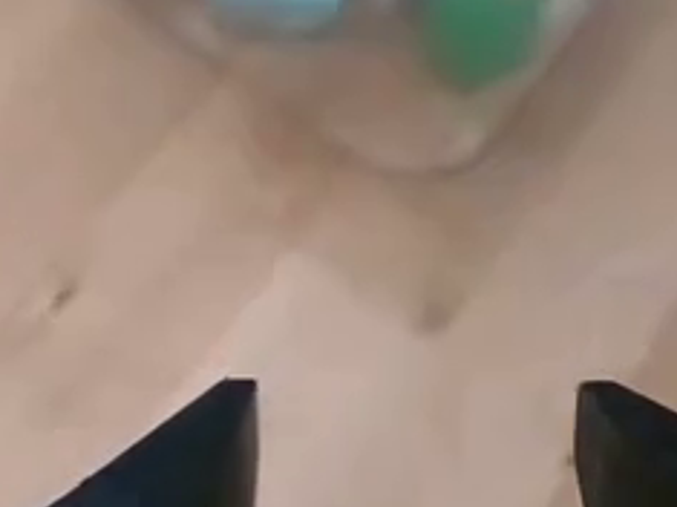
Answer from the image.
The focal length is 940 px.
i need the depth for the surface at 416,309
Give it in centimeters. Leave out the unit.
24.8
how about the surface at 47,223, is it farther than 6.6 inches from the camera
yes
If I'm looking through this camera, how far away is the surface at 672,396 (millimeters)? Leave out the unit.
245
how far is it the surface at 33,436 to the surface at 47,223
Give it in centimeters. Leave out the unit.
5.7
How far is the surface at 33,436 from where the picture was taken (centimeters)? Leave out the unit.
22.7
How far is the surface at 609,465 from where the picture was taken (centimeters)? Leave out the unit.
9.5
